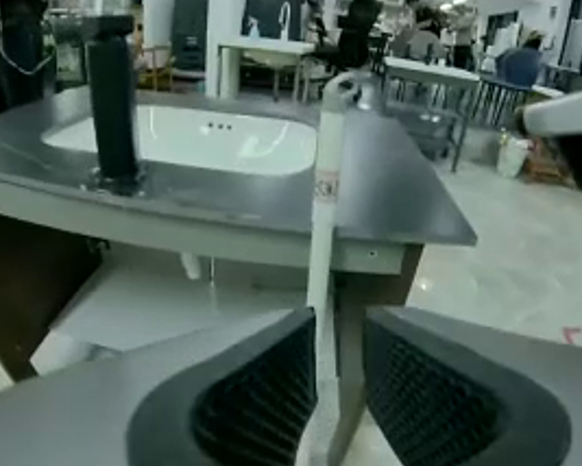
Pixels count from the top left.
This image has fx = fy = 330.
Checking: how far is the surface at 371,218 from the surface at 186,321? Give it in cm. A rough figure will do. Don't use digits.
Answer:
Seventy centimetres
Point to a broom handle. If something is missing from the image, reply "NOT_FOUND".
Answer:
328,249
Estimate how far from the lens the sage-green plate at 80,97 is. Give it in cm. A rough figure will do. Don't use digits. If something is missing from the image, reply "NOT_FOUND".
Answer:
NOT_FOUND
